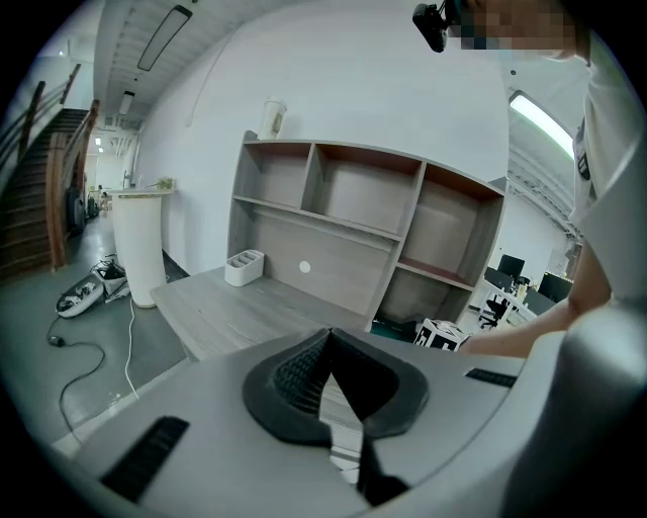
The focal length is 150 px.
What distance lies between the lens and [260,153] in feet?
1.811

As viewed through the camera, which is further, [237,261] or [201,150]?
[201,150]

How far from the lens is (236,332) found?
36.3 cm

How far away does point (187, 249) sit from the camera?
96.4cm

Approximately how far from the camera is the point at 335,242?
22.49 inches

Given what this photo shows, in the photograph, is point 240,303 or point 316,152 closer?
point 316,152

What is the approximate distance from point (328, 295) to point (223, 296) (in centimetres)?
40.4

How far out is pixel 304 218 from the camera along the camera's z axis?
583 millimetres

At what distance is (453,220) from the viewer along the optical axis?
1.363ft

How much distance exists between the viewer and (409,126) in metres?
0.391

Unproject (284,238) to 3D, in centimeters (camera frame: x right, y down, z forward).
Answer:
(-17.4, -8.1, 64.2)

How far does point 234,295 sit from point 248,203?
1.300 ft

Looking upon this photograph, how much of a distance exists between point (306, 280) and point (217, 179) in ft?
2.519

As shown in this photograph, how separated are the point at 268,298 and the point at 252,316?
0.373 ft

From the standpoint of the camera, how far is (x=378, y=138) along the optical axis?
437 mm

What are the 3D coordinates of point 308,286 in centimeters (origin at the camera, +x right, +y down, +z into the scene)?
(-7.0, 13.0, 65.2)

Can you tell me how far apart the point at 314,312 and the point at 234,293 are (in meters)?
0.312

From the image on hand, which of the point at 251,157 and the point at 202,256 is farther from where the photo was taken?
the point at 202,256

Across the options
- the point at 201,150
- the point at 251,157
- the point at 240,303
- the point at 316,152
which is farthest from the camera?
the point at 201,150

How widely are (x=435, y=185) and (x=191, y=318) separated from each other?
860 mm

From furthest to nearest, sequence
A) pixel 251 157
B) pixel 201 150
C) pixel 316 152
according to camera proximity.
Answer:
pixel 201 150, pixel 251 157, pixel 316 152

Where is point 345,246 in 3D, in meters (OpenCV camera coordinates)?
(0.075, -0.039, 0.561)

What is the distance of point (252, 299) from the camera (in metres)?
0.519
